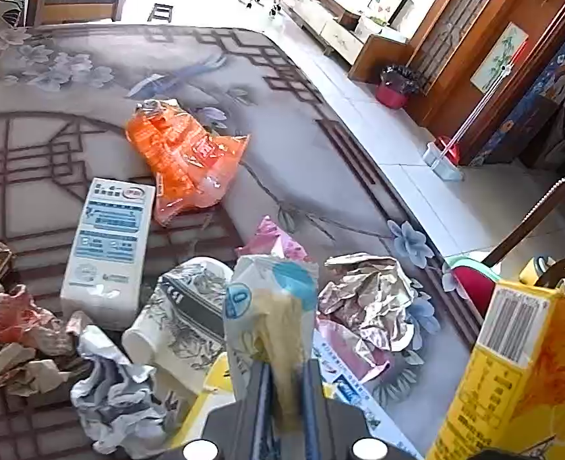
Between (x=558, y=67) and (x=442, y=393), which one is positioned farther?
(x=558, y=67)

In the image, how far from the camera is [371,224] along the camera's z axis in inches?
17.08

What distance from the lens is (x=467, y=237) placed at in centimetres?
190.5

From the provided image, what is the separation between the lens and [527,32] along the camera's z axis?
1.83 metres

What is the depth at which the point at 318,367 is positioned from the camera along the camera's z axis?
114mm

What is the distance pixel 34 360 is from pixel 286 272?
173mm

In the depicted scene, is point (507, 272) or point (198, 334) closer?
point (198, 334)

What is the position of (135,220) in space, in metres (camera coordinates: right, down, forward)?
(-0.105, -0.009, 0.279)

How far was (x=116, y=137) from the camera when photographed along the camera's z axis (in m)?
0.38

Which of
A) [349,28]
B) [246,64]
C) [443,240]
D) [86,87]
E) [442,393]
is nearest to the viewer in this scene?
[442,393]

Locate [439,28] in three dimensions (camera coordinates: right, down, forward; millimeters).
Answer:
(1016, -1354, 2302)

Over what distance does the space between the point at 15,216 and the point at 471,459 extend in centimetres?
34.5

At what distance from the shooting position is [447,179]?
217.8 cm

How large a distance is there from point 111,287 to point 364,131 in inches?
83.09

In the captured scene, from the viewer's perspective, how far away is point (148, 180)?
35.9cm

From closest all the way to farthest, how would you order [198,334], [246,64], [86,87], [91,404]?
[91,404] → [198,334] → [86,87] → [246,64]

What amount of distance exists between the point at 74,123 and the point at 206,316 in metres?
0.27

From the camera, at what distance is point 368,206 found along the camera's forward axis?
452mm

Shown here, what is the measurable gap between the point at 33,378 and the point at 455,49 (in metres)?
2.65

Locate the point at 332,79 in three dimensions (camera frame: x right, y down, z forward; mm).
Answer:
(321, -985, 2511)

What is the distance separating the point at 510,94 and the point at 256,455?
247.6 cm

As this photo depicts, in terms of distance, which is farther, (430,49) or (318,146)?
(430,49)

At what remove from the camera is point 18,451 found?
18.0 centimetres
